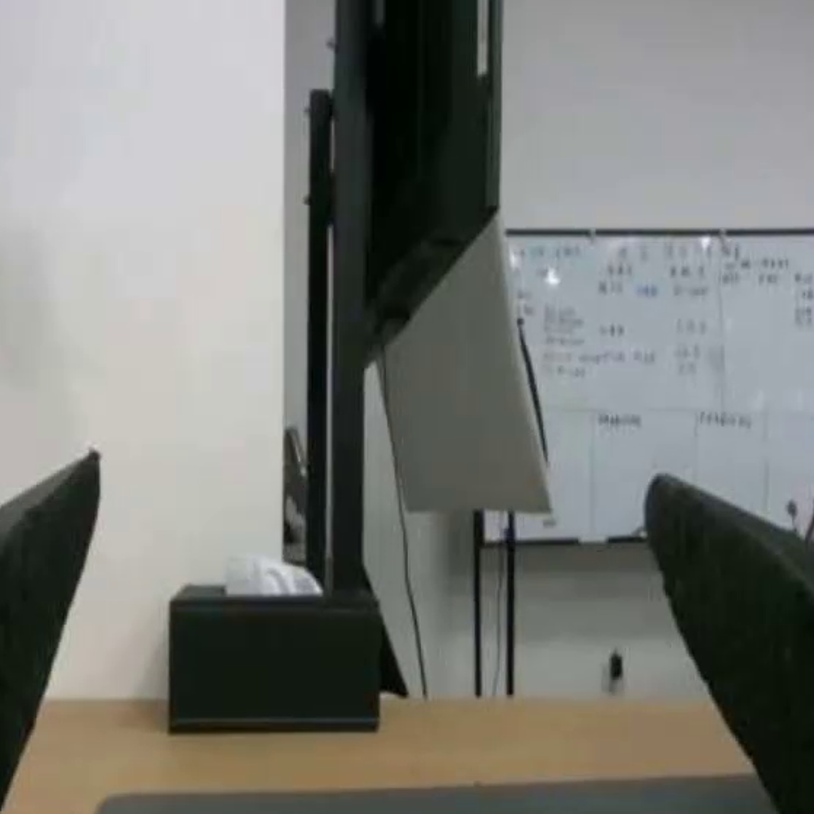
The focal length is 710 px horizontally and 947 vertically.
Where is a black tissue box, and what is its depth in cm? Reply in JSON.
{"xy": [259, 661], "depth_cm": 66.2}
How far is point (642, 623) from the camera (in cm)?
304.0
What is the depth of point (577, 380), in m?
2.79
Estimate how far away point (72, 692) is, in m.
0.77
